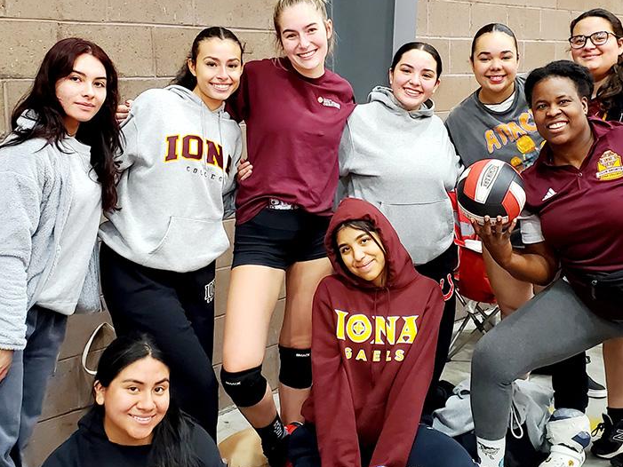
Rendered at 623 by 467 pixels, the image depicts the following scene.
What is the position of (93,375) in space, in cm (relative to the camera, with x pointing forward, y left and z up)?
(326, 83, -54)

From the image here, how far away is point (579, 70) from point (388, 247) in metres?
0.81

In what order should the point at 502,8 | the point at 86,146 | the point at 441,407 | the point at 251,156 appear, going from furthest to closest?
the point at 502,8, the point at 441,407, the point at 251,156, the point at 86,146

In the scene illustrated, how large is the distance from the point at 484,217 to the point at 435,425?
37.1 inches

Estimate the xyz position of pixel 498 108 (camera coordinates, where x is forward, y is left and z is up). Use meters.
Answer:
(2.97, -0.66, 0.44)

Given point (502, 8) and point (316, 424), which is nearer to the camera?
point (316, 424)

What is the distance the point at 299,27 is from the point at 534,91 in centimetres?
75

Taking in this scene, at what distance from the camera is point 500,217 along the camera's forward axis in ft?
8.19

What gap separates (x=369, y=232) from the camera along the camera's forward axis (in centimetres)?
254

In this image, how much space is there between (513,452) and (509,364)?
0.45 m

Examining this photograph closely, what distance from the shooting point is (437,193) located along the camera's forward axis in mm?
2816

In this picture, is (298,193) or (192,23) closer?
(298,193)

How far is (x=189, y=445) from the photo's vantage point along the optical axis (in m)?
2.23

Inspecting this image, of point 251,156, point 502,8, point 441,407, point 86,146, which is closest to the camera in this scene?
point 86,146

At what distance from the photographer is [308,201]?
268 cm

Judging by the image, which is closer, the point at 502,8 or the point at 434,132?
the point at 434,132

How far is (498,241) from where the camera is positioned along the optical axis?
8.43 ft

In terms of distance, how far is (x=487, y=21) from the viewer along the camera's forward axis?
472 centimetres

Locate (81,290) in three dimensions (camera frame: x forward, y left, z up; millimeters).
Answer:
(2337, 626, -156)

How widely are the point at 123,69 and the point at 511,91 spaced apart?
4.65 feet

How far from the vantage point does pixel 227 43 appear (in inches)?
99.7

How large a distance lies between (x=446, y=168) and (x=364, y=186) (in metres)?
0.28

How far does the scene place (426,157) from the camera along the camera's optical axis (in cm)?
279
